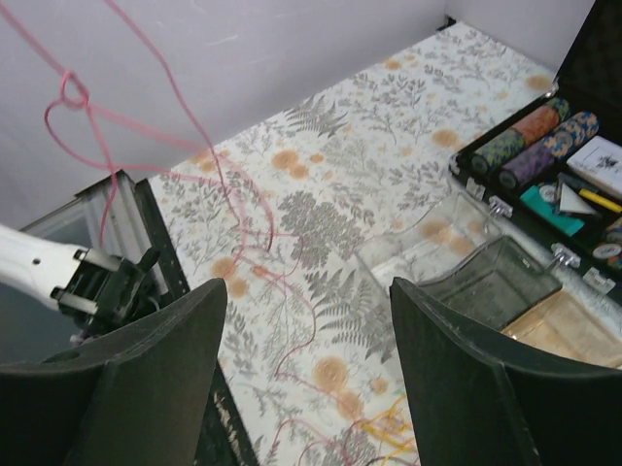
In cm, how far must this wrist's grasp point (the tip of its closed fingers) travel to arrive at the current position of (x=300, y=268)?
38.4

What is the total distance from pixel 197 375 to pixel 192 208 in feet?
1.81

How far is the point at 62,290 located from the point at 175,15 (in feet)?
1.42

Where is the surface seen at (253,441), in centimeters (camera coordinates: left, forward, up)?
(6.5, 42.2, -22.7)

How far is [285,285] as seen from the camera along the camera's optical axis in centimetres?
52.2

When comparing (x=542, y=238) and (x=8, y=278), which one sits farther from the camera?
(x=542, y=238)

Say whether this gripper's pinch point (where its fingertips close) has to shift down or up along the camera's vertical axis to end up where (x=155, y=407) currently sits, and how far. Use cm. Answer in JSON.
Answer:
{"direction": "down", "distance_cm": 1.8}

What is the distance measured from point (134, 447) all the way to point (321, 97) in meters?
0.72

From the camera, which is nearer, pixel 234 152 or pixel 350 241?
pixel 350 241

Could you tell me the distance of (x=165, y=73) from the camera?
24.55 inches

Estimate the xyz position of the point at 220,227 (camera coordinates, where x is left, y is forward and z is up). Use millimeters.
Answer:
(143, 598, 15)

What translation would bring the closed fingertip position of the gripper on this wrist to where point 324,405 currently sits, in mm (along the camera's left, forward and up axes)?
(-16, 281, -171)

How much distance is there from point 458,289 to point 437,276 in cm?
3.0

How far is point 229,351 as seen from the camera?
48.4 centimetres

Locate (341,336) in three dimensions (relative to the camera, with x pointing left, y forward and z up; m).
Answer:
(-0.037, 0.470, -0.122)

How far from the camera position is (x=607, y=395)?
4.5 cm

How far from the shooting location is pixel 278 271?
1.759 ft

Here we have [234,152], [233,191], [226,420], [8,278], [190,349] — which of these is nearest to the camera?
[190,349]

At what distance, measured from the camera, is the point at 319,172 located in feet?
2.04

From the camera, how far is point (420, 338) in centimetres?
10.9

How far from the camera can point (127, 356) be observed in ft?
0.24

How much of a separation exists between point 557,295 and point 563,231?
0.325 ft

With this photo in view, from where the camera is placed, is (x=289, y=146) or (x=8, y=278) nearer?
(x=8, y=278)

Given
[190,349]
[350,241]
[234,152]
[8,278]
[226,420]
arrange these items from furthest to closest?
[234,152] > [350,241] > [226,420] > [8,278] > [190,349]

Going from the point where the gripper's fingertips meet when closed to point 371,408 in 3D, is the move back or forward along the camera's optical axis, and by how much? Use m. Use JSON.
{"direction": "forward", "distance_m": 0.270}

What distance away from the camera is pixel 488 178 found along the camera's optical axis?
51.2 cm

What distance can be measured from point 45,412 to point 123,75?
66.2cm
